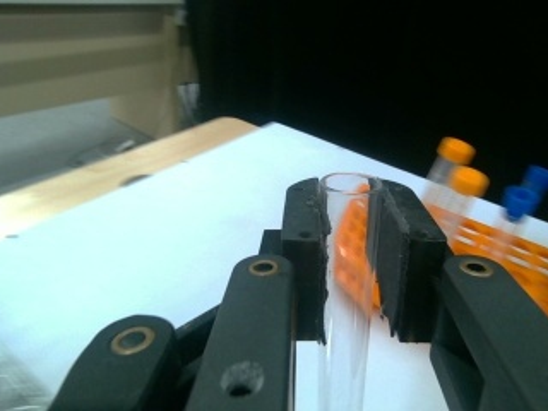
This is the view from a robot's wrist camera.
In this picture, how far from the camera is the surface at <346, 98>?
=> 121 cm
How far from the camera would you say the surface at <50, 170> is?
=> 173 cm
At what distance from the camera does the surface at <132, 62> appear?
=> 165 cm
Determine the additional camera distance of the surface at <250, 96> over the surface at <112, 199>.
=> 109 cm
What distance separates the surface at <35, 76> from the camera?
=> 141 cm
